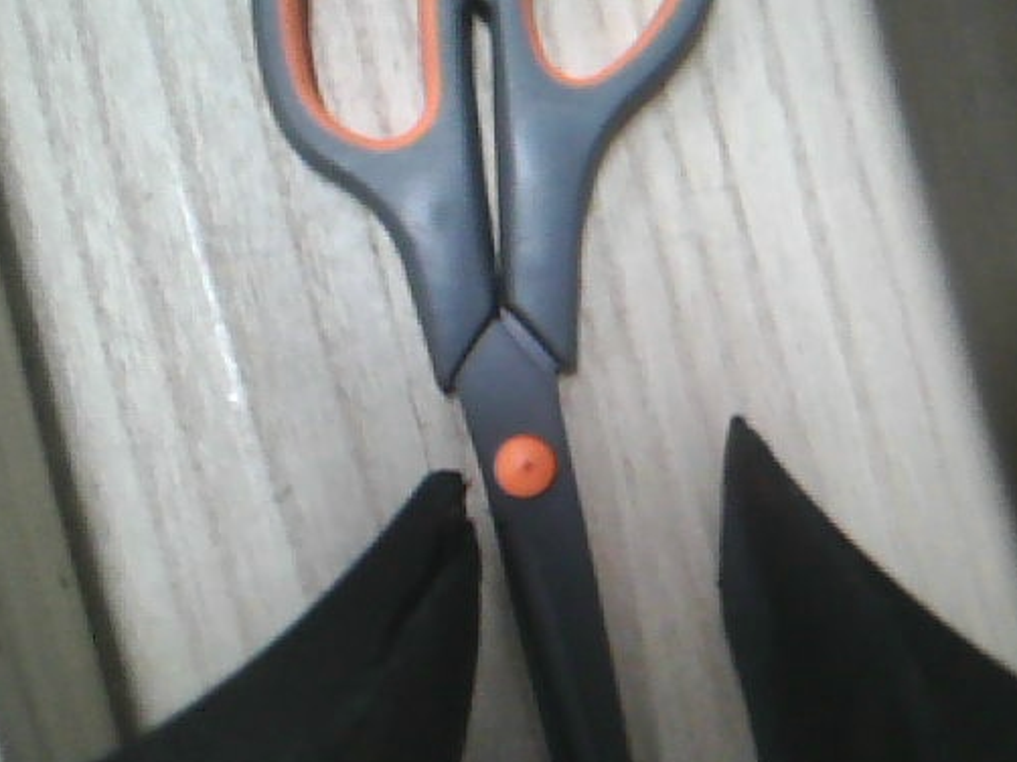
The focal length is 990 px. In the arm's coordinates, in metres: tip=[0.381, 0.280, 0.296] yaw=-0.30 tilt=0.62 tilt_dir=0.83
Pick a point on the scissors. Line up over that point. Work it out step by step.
Scissors: at (497, 311)
Going straight down, the gripper lands at: (525, 521)
Error right in the picture ~ -0.005 m
Error up in the picture ~ 0.033 m
Picture right, in the arm's axes = (cos(yaw), sin(yaw)) = (cos(-0.30), sin(-0.30)) = (0.955, -0.296)
Picture up, in the arm's axes = (-sin(yaw), cos(yaw)) = (0.296, 0.955)
Move = error right * picture right + error up * picture up = -0.005 * (0.955, -0.296) + 0.033 * (0.296, 0.955) = (0.005, 0.033) m
Target = tip + move = (0.381, 0.280) + (0.005, 0.033) = (0.386, 0.313) m
Distance to move = sqrt(0.005**2 + 0.033**2) = 0.033 m
Lined up already (within 0.02 m)? 0.033 >= 0.02, so no
